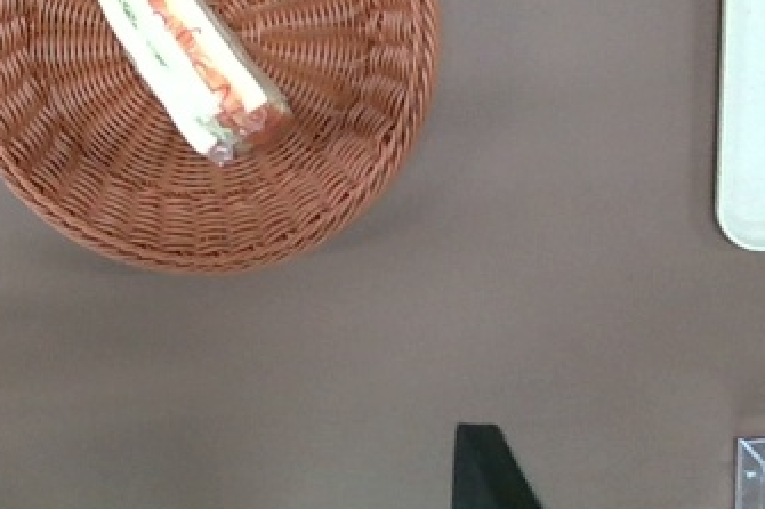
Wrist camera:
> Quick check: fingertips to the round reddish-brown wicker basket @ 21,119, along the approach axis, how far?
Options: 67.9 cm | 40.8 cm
40.8 cm
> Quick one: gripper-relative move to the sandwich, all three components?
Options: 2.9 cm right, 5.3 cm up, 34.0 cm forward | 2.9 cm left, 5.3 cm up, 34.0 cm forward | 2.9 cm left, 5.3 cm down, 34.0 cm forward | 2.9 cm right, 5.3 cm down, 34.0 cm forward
2.9 cm left, 5.3 cm up, 34.0 cm forward
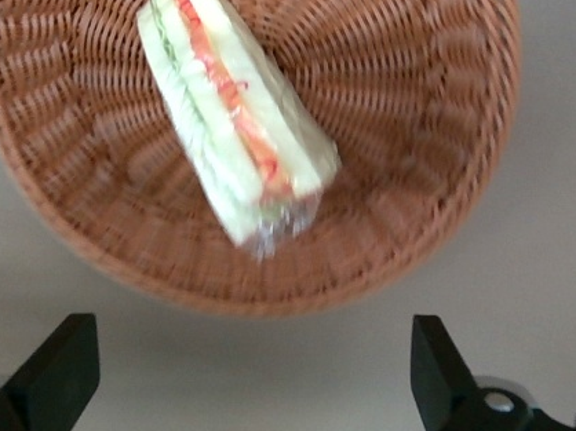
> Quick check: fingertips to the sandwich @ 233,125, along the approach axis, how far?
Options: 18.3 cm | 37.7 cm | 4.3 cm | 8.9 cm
8.9 cm
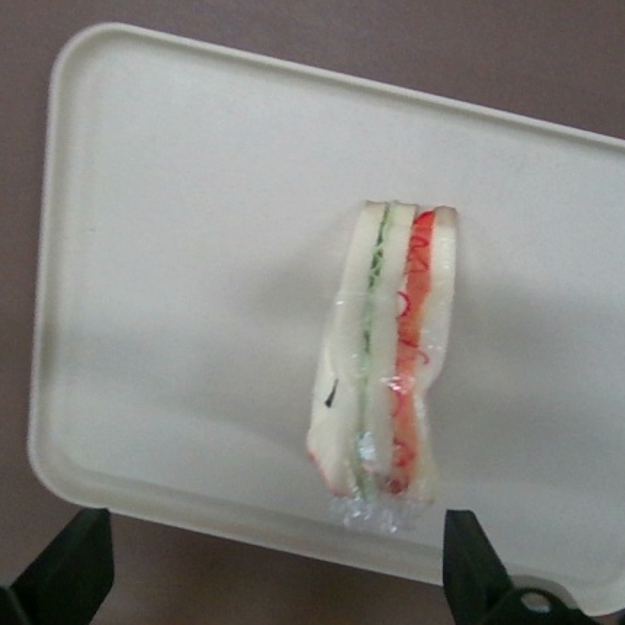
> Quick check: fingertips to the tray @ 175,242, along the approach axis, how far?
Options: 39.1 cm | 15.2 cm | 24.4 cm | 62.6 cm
15.2 cm
